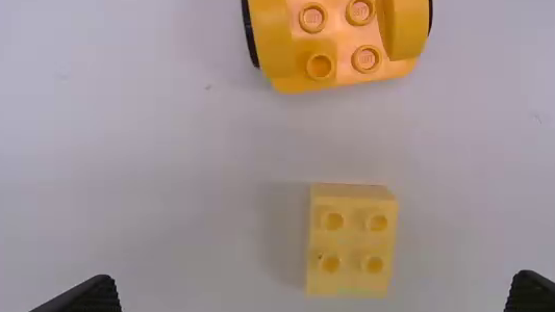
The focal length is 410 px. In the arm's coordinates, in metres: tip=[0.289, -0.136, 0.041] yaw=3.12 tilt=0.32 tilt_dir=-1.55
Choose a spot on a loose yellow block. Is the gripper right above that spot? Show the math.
Loose yellow block: pixel (351, 240)
Going straight down, the gripper lands at: (316, 226)
Gap right in the image ≈ 0.013 m
Gap up in the image ≈ -0.006 m
Image right, in the arm's axes = (cos(yaw), sin(yaw)) = (cos(3.12), sin(3.12)) = (-1.000, 0.022)
Image up, in the arm's axes = (-sin(yaw), cos(yaw)) = (-0.022, -1.000)
Move = gap right × image right + gap up × image up = 0.013 × (-1.000, 0.022) + (-0.006) × (-0.022, -1.000) = (-0.013, 0.006) m
New position = tip + move = (0.289, -0.136) + (-0.013, 0.006) = (0.276, -0.130) m
Distance to move = √((-0.013)² + 0.006²) = 0.014 m
Lined up (within 0.02 m)? 0.014 < 0.02, so yes
